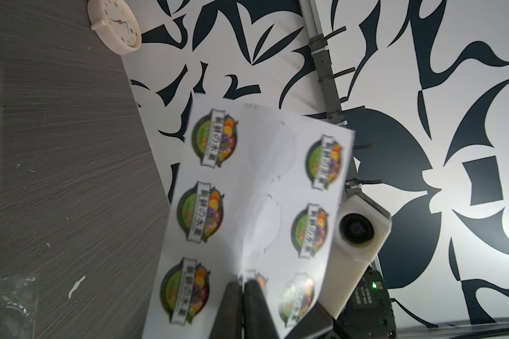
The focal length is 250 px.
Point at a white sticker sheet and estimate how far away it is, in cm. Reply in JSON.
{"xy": [266, 159], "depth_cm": 10.0}
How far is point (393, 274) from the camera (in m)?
0.601
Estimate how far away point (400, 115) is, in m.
0.545
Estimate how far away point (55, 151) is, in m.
0.386
